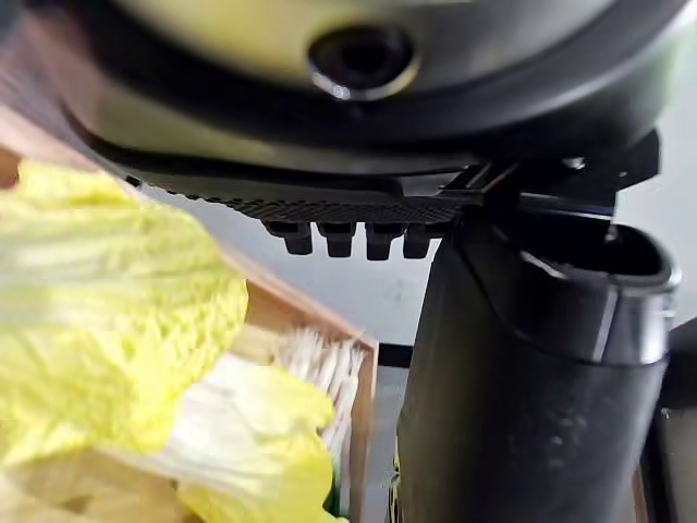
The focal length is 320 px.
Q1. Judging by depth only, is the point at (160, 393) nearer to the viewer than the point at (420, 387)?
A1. No

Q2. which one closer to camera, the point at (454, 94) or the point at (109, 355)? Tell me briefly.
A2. Closer: the point at (454, 94)

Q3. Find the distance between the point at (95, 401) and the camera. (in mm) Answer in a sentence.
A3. It's roughly 151 millimetres from the lens.

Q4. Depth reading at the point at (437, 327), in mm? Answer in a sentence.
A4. I'd say 63 millimetres.

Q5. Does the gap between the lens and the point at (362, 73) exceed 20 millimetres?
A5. Yes

